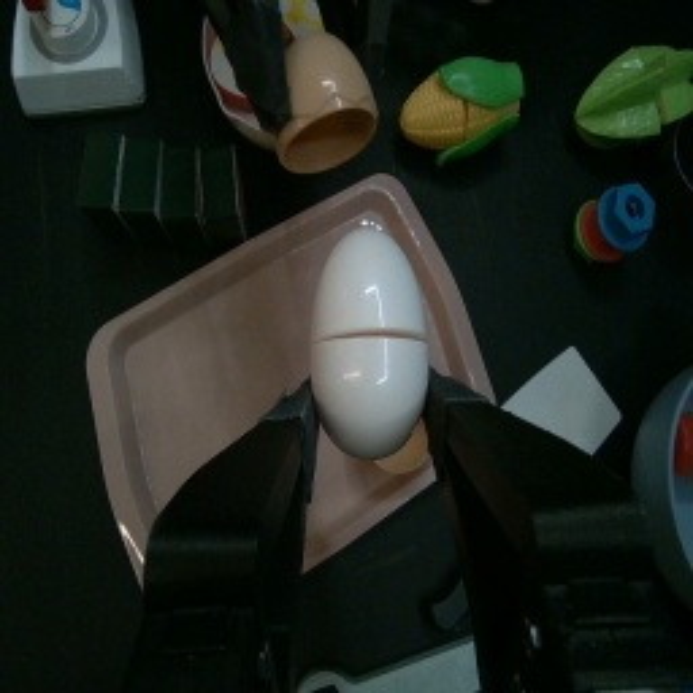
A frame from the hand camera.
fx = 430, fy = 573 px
How far does the spot at <596, 388> lie from the point of view of this shot? No need to be exact.
268 millimetres
Identify whichever of the spot at <529, 136> and the spot at <47, 632> lies farther from the camera.
the spot at <529, 136>
depth of the spot at <180, 93>
No need to be exact.
305 millimetres
From where this photo was taken, how far away is the spot at <678, 491>? No need to be exact.
255 millimetres
Next, the distance between the spot at <529, 136> and the spot at <599, 347>. No need to be exact.
125 millimetres
